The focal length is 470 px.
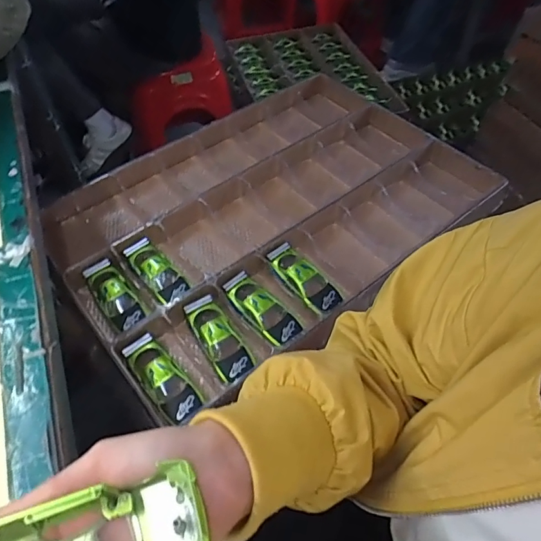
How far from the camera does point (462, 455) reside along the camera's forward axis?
0.247 m

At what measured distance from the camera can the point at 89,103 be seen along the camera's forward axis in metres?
1.496

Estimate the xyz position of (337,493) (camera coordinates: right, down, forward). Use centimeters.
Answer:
(4.3, 14.2, 29.8)

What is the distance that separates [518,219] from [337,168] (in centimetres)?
58.7

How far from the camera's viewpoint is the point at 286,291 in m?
0.673

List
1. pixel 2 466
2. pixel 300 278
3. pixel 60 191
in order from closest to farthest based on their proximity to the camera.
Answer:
pixel 2 466 < pixel 300 278 < pixel 60 191

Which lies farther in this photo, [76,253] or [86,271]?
[76,253]

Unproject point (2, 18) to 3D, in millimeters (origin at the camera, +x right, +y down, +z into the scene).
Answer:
(-369, -346, 642)

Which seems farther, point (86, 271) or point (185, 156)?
point (185, 156)

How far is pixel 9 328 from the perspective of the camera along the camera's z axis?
44.1 cm

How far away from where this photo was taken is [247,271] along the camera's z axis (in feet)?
2.241

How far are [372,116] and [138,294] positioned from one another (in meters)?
0.530

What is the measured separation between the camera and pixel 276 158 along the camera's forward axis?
2.661 feet

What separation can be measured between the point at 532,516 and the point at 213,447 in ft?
0.504

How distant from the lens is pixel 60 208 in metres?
0.771

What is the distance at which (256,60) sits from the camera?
5.711 feet

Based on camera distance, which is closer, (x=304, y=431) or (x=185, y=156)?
(x=304, y=431)

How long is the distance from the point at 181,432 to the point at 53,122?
1.144 meters

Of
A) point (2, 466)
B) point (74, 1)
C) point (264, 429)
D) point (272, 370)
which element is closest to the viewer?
point (264, 429)

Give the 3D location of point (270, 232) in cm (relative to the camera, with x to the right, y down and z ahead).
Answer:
(-0.1, -6.3, 78.3)

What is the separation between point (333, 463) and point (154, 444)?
0.114 meters

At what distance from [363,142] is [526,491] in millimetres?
751

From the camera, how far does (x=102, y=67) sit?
1405 mm
